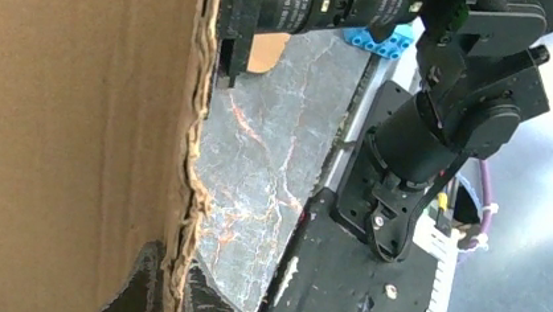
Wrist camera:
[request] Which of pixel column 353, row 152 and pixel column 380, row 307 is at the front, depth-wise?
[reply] Pixel column 380, row 307 is the nearer one.
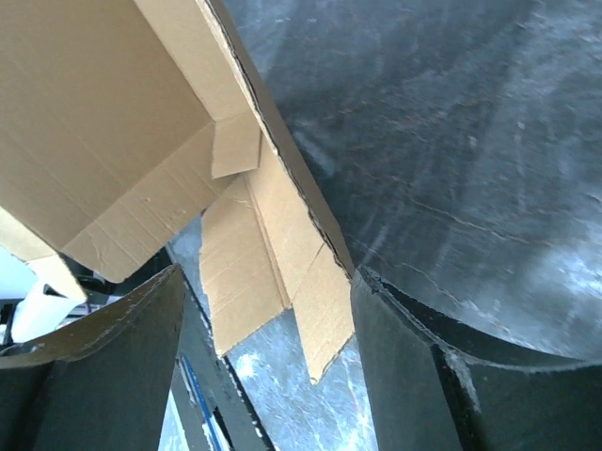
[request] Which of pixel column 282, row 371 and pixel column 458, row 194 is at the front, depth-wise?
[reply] Pixel column 458, row 194 is the nearer one.
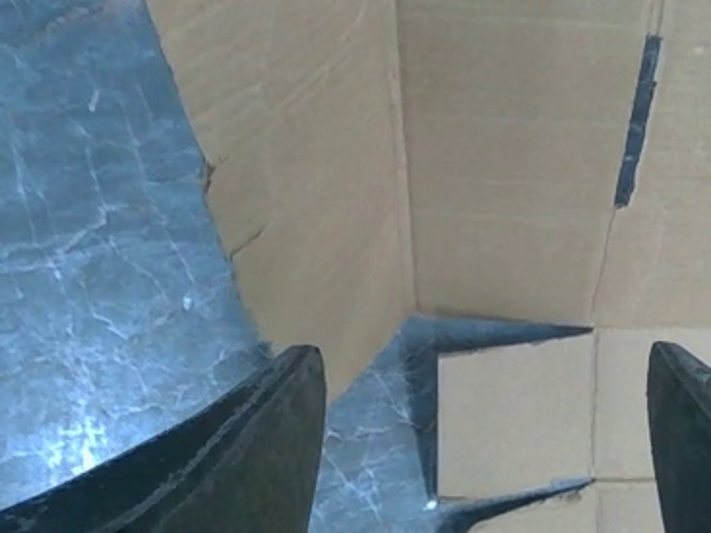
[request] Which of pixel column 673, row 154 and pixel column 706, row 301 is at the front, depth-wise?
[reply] Pixel column 673, row 154 is the nearer one.
